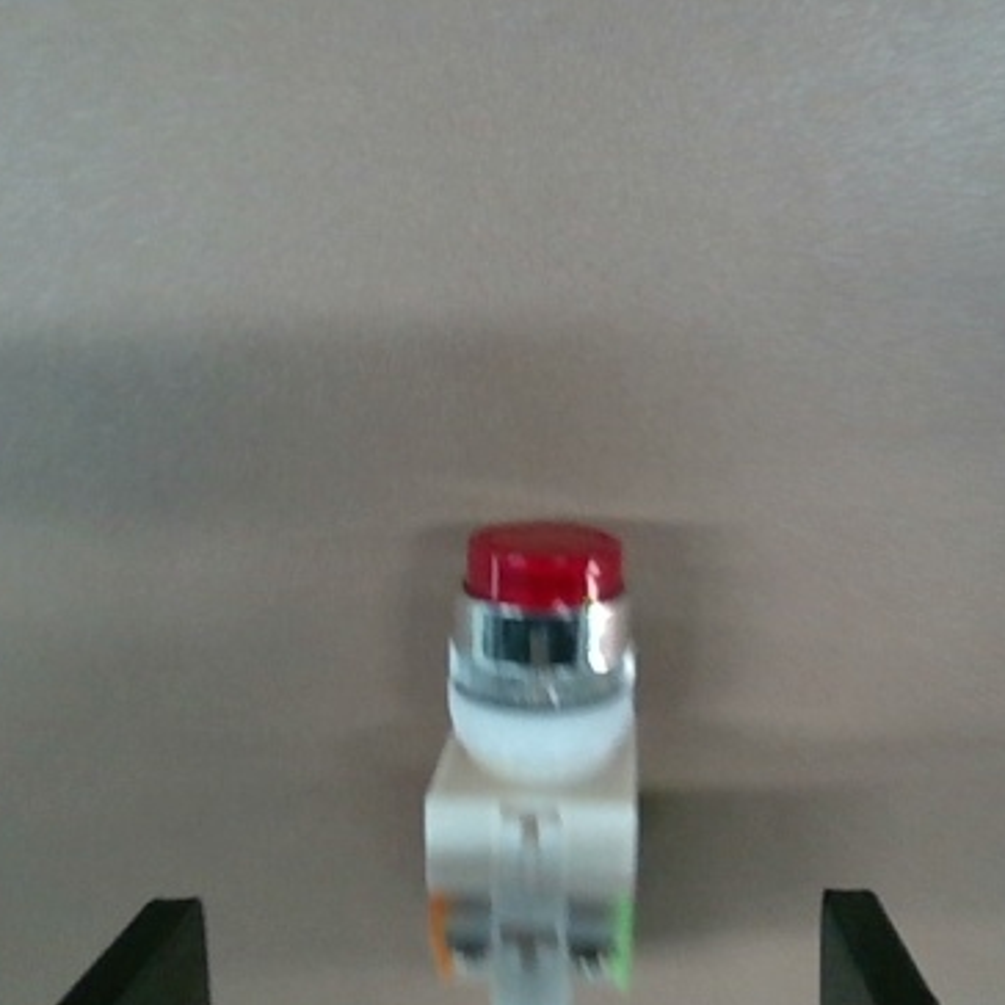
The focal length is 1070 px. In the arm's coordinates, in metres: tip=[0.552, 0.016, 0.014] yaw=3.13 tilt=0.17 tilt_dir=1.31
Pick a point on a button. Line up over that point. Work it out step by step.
Button: pixel (537, 755)
Spot straight below the gripper: (518, 921)
Offset right in the image ≈ 0.005 m
Offset up in the image ≈ 0.029 m
Image right, in the arm's axes = (cos(yaw), sin(yaw)) = (cos(3.13), sin(3.13)) = (-1.000, 0.012)
Image up, in the arm's axes = (-sin(yaw), cos(yaw)) = (-0.012, -1.000)
Move = offset right · image right + offset up · image up = 0.005 · (-1.000, 0.012) + 0.029 · (-0.012, -1.000) = (-0.005, -0.029) m
Goal = tip + move = (0.552, 0.016) + (-0.005, -0.029) = (0.547, -0.013) m
Length of the move = √((-0.005)² + (-0.029)²) = 0.029 m
Lined up before moving (within 0.02 m)? 0.029 ≥ 0.02, so no
